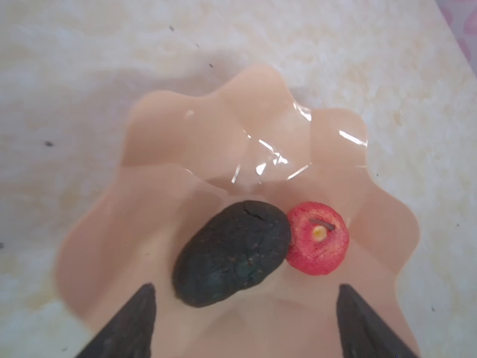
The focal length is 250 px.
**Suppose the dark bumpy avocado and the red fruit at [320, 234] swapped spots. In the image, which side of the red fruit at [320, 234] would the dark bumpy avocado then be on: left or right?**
Right.

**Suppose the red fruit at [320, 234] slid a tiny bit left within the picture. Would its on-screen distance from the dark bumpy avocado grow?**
No.

